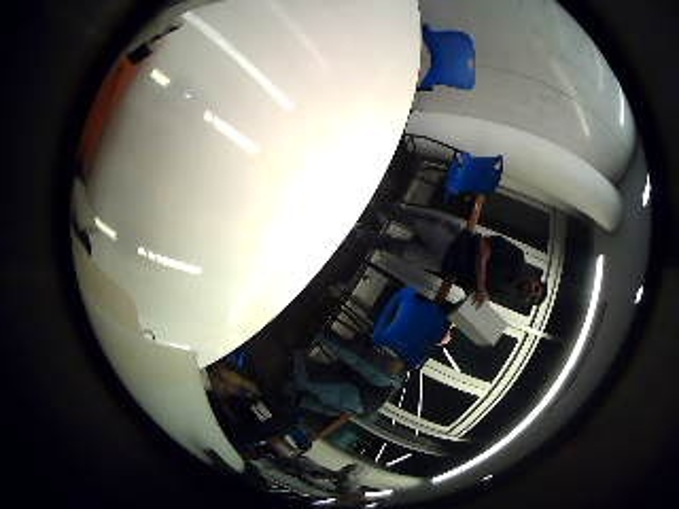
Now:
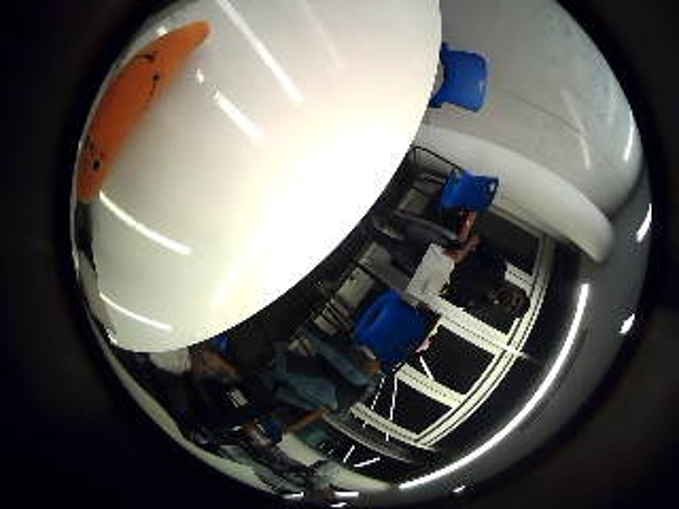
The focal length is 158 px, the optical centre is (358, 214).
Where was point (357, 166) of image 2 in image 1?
[346, 152]
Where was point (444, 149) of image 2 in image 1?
[442, 133]
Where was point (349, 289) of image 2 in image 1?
[363, 289]
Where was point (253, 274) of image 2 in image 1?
[239, 294]
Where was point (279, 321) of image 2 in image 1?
[296, 329]
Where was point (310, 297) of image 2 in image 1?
[324, 302]
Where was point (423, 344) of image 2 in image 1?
[445, 337]
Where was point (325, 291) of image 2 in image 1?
[339, 293]
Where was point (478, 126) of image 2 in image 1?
[473, 104]
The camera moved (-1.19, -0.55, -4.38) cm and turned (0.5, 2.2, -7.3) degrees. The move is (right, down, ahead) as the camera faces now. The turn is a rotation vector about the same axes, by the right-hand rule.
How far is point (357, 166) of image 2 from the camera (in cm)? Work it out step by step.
In image 1: (346, 152)
Lens distortion: small
Without the rotation = (346, 152) rotated by (-0.5, -2.2, 7.3) degrees = (348, 152)
Parallax in y = 152 − 166 = -14 px
Pixels from centre = 152 − 214 = -62 px
Depth = (focal length × move down − pixels from centre × move ahead) ÷ parallax = (158 × (-0.55) − (-62) × (-4.38)) ÷ (-14) = (-86.9 − 271.56) ÷ (-14) = -358.46 ÷ (-14) = 25.6 cm
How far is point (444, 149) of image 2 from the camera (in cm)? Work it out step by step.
In image 1: (442, 133)
Lens distortion: too large to triangulate
Depth by eye ≈ 148.7 cm
